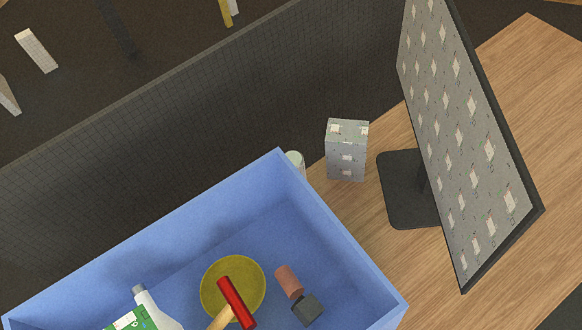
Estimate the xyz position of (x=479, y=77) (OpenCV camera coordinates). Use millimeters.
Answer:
(265, -123, 588)

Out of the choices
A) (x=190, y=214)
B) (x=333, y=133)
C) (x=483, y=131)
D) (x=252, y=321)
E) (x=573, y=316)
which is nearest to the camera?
(x=483, y=131)

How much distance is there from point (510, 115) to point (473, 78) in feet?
2.01

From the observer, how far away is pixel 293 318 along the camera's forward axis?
0.91 metres

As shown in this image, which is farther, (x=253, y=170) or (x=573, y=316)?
(x=573, y=316)

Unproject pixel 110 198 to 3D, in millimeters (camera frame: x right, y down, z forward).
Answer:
(-530, 98, 1229)

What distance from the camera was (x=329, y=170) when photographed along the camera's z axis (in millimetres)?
1041

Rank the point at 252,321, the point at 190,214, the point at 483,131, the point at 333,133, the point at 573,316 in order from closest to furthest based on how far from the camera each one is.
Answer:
the point at 483,131 → the point at 252,321 → the point at 190,214 → the point at 333,133 → the point at 573,316

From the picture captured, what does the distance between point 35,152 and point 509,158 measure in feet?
3.24

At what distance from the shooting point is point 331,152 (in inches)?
38.28

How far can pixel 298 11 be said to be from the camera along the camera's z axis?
46.99 inches

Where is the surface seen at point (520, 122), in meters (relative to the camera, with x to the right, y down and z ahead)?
(0.609, -0.112, 1.108)

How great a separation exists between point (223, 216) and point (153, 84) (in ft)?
1.29

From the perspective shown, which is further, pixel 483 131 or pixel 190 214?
pixel 190 214

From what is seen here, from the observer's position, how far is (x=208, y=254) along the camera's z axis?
1.00m

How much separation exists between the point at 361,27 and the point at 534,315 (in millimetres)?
999

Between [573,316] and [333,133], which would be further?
[573,316]

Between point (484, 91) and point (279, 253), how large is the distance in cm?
59.2

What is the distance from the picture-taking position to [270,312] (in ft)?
3.01

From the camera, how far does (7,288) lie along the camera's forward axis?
2022mm

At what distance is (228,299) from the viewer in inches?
30.29

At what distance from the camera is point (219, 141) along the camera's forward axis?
136.5 cm

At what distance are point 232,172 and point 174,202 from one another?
0.759 feet
